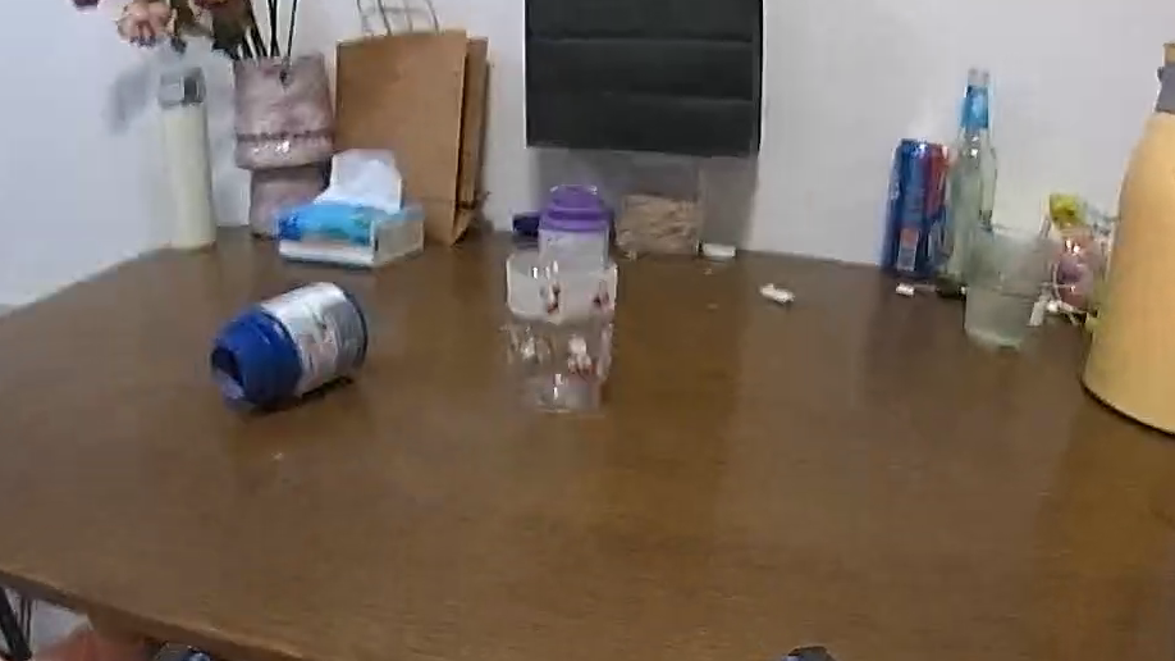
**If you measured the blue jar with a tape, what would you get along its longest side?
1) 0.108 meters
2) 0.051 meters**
1

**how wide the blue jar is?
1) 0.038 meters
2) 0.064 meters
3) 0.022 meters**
2

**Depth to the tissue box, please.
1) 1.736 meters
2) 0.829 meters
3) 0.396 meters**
2

